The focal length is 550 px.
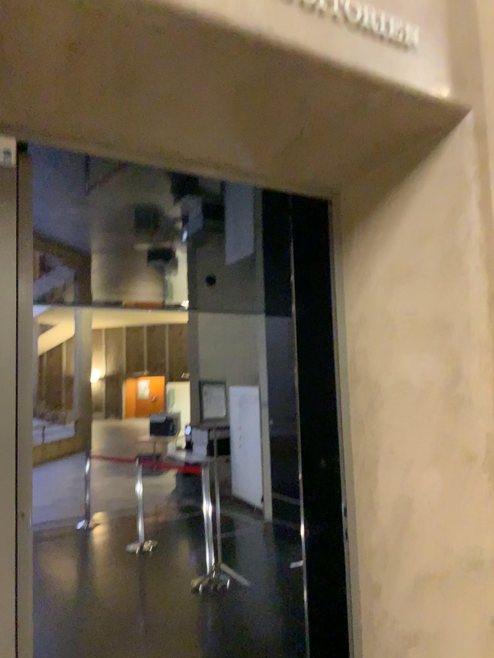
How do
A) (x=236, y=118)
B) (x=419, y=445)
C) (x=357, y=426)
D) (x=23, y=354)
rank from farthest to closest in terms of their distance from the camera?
(x=357, y=426), (x=419, y=445), (x=236, y=118), (x=23, y=354)

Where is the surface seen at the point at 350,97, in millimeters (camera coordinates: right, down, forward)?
(377, -813, 1979)

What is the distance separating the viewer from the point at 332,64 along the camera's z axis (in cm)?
179

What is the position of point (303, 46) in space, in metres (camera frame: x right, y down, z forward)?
(0.18, -0.87, 1.73)

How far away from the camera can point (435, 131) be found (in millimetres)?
2205

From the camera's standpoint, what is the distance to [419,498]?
2209 mm

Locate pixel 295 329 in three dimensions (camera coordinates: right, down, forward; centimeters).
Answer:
(26, 4, 280)

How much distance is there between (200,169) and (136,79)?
0.56 m

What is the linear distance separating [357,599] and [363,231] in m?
1.64

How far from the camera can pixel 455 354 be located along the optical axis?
2131 mm

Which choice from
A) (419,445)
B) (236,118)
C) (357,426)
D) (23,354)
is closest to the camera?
(23,354)

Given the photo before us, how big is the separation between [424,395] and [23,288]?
1.59 metres

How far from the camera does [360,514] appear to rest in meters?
2.41

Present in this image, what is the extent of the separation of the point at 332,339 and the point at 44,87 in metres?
1.54

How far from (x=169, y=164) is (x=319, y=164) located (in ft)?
2.19

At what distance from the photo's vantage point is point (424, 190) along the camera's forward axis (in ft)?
7.39

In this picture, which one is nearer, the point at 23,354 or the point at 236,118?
the point at 23,354

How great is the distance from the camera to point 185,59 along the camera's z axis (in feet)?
5.53

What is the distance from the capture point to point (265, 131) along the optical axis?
2096 millimetres

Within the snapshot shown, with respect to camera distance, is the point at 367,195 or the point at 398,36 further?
the point at 367,195

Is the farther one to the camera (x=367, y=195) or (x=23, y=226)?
(x=367, y=195)

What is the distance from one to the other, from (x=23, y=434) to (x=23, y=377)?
0.62 ft

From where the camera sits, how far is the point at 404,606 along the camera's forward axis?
225 centimetres
